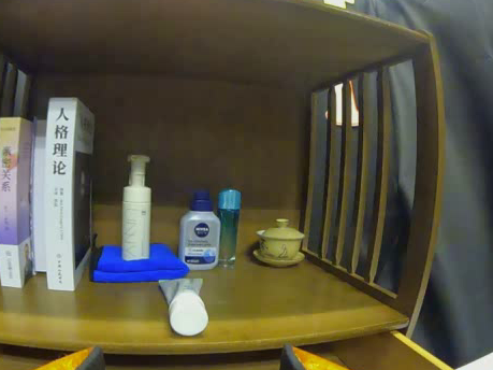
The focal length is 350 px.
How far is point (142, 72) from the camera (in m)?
0.574
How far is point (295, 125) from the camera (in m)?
0.671
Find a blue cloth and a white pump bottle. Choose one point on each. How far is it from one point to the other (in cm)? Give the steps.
Blue cloth: pixel (161, 267), depth ≈ 48.9 cm
White pump bottle: pixel (136, 194), depth ≈ 52.4 cm
Offset across the image ≈ 12.7 cm
Depth offset = 52.4 - 48.9 = 3.5 cm
Distance = √(offset across the image² + depth offset²) = √(12.7² + 3.5²) = 13.2 cm
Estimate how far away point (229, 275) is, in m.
0.523
